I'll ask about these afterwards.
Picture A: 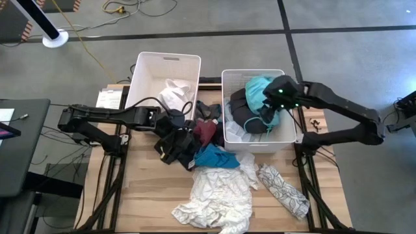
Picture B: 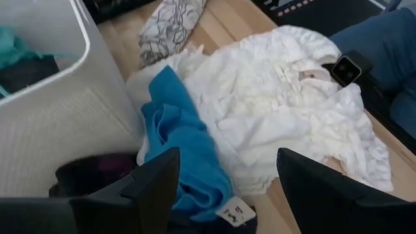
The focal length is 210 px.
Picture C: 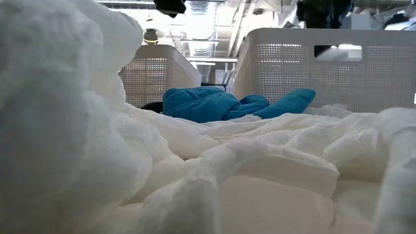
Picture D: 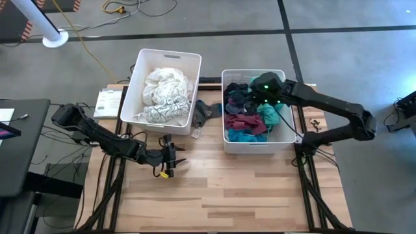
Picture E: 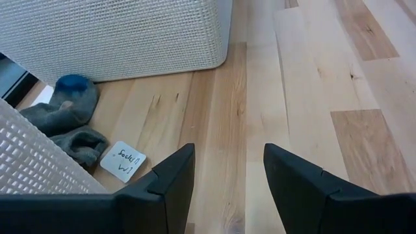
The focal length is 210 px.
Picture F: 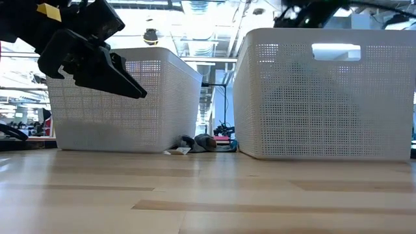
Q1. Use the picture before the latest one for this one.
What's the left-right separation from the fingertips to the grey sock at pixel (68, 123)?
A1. left: 19 centimeters

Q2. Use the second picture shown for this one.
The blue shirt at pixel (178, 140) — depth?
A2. 26 centimeters

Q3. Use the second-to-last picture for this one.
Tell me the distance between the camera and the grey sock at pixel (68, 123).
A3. 27 centimeters

